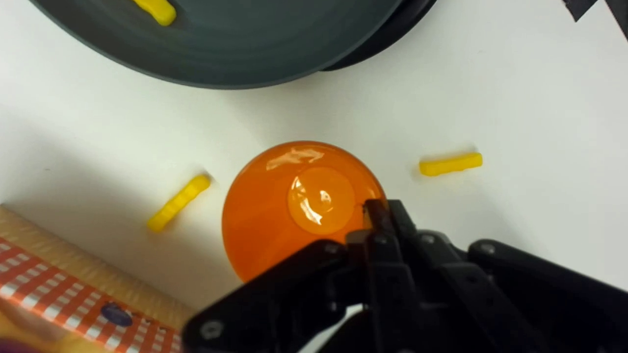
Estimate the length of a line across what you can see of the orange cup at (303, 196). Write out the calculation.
Real span ≈ 8.0 cm
Edges: (222, 229), (369, 170)
Apparent span = √((369 - 222)² + (229 - 170)²) = 158 px
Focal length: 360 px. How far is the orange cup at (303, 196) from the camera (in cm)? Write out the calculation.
Depth = focal length · real span / apparent span = 360 · 8.0 / 158 = 18.2 cm
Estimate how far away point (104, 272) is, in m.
0.24
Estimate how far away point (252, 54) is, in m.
0.22
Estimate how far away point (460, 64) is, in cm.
28.9
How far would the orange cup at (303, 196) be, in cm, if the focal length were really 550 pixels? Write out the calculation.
Depth = focal length · real span / apparent span = 550 · 8.0 / 158 = 27.8 cm
